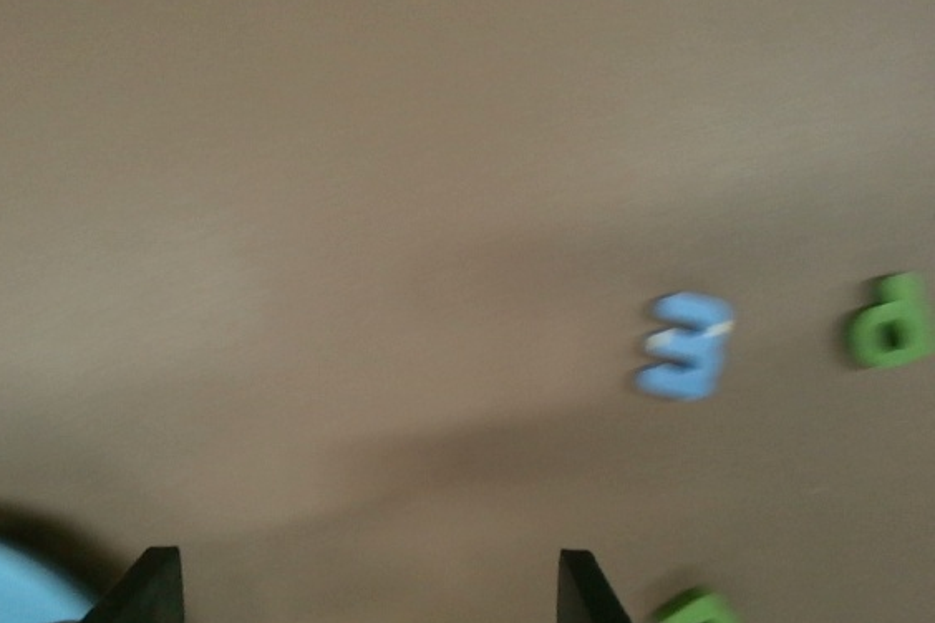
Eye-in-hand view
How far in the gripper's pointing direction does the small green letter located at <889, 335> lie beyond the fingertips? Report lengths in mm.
80 millimeters
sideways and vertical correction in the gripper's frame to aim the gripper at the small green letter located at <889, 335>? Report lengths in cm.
Right 18.9 centimeters and up 5.9 centimeters
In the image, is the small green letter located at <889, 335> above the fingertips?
Yes
